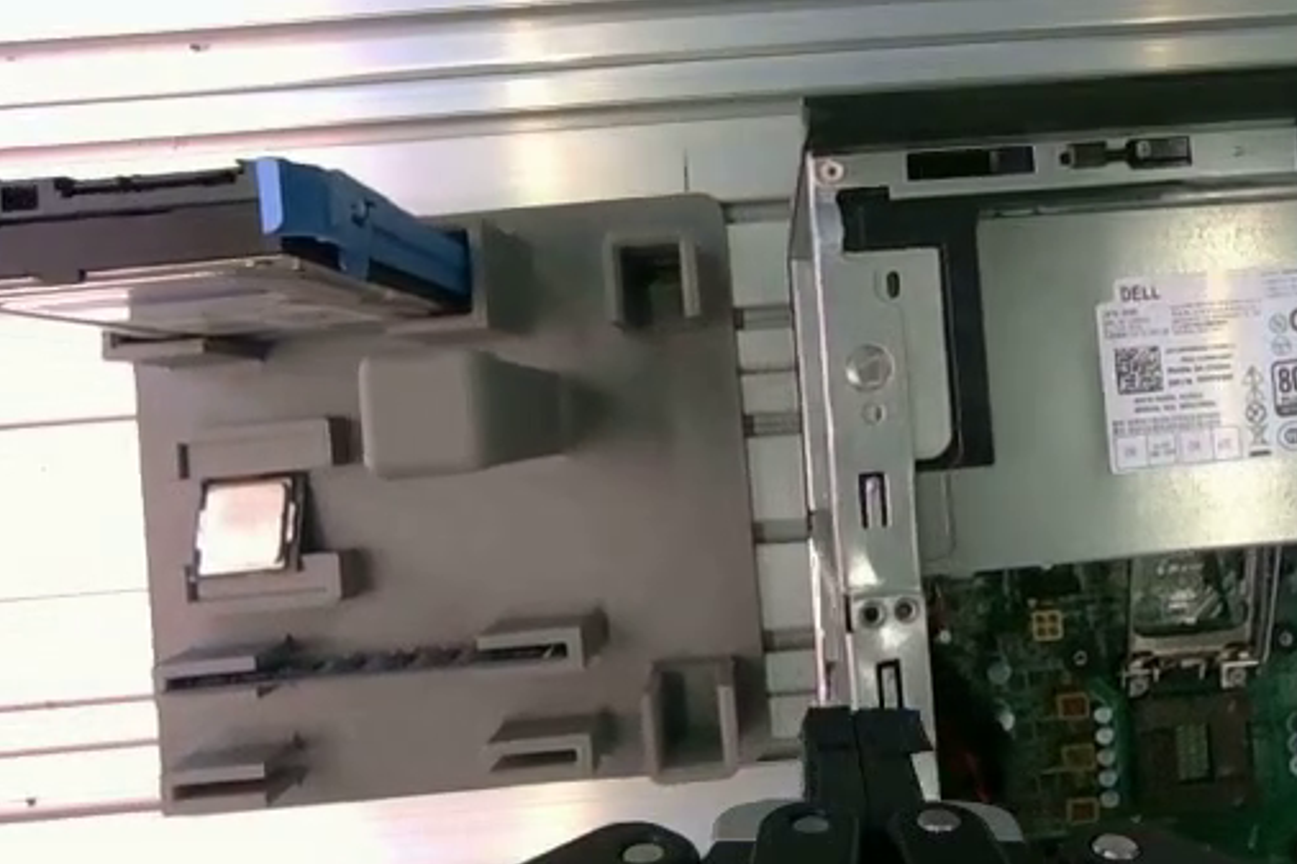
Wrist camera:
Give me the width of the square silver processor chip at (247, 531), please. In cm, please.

3.5 cm.

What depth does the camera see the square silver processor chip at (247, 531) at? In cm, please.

35.4 cm.

